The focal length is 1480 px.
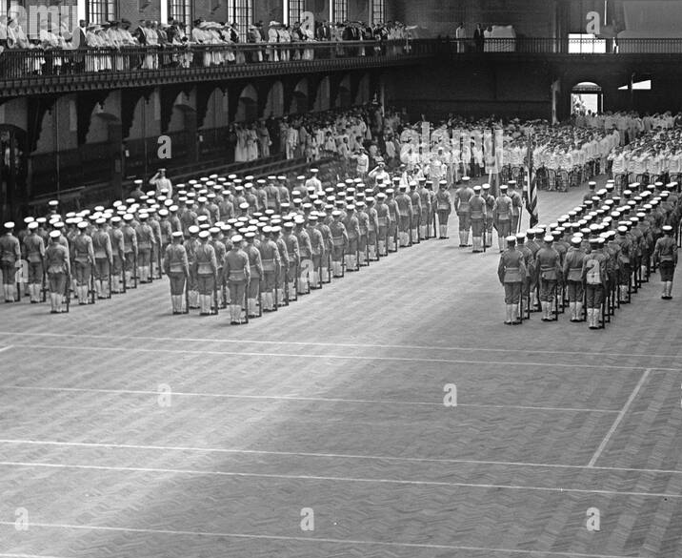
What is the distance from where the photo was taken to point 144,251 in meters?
31.0

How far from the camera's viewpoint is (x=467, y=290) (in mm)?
30488

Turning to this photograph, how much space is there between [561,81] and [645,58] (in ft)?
14.6

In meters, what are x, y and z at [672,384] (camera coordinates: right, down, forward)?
(4.96, 1.59, 21.99)

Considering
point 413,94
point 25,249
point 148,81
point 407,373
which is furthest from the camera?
point 413,94

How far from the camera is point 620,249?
2807cm

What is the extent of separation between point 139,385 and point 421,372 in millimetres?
4256

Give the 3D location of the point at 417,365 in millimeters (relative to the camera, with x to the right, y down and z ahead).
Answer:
(1209, 1363, 23390)

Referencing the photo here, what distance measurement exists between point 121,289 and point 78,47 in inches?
376

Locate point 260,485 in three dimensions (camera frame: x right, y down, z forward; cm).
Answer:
(-92, 236, 1731)

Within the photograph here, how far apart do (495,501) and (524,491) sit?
504 millimetres

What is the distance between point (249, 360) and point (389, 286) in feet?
24.7

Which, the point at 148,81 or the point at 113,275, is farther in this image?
the point at 148,81

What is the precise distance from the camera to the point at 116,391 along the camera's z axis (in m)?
21.9

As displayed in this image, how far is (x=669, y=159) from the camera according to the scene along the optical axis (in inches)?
1806

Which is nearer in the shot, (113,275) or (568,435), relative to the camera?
(568,435)

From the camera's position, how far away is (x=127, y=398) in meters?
21.4

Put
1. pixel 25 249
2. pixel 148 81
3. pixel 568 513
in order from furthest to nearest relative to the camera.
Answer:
pixel 148 81, pixel 25 249, pixel 568 513

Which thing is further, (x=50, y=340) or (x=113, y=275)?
(x=113, y=275)

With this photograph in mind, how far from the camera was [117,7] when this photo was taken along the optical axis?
44.7m

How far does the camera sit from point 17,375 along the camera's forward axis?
75.3 feet

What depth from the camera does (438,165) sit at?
153ft

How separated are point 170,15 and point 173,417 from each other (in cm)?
3028
